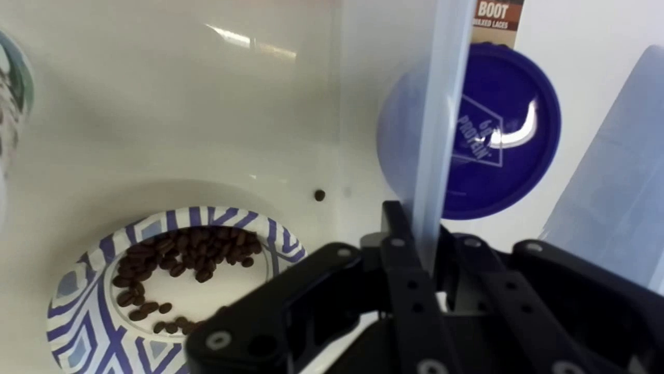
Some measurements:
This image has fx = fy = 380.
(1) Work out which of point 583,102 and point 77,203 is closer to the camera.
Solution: Point 77,203 is nearer.
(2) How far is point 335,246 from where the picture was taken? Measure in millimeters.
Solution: The camera is 122 mm from point 335,246.
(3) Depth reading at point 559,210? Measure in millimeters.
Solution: 399 mm, roughly.
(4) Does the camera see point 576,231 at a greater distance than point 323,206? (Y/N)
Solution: Y
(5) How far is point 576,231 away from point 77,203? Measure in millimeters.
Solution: approx 432 mm
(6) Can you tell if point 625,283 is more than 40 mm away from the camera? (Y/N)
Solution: Y
